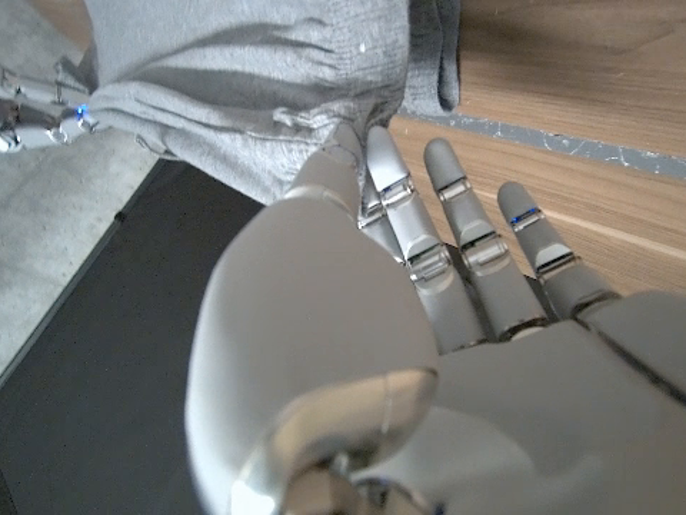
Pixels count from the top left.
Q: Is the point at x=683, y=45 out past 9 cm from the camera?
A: yes
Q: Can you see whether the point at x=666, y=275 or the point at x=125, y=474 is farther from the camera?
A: point at x=125, y=474
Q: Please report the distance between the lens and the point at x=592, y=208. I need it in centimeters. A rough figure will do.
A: 29
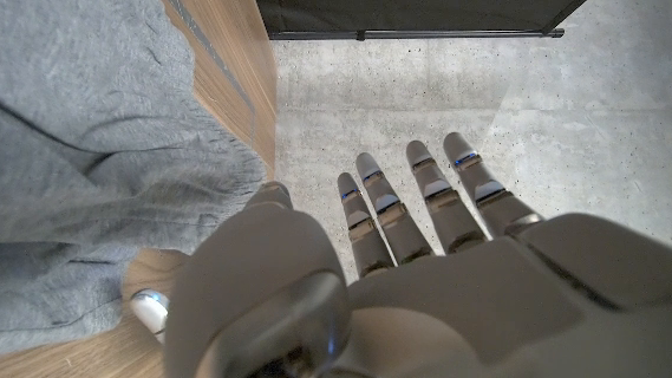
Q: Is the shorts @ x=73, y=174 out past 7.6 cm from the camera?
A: yes
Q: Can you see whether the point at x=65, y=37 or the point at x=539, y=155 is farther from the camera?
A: point at x=539, y=155
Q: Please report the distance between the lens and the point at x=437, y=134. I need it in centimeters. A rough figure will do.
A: 86
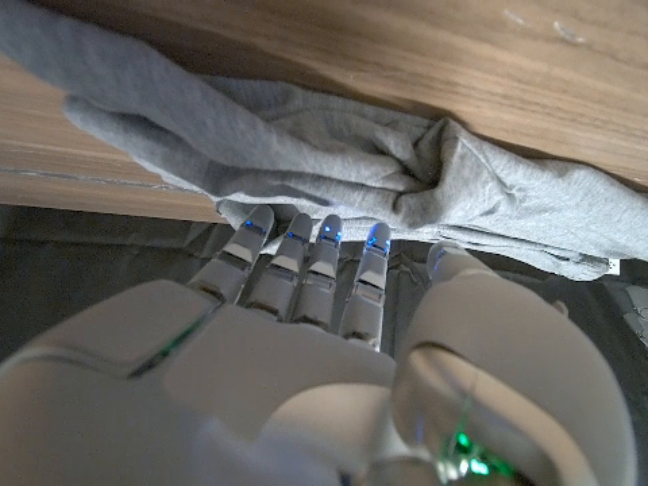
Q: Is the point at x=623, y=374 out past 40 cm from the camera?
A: yes
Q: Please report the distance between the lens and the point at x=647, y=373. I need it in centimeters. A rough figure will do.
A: 78
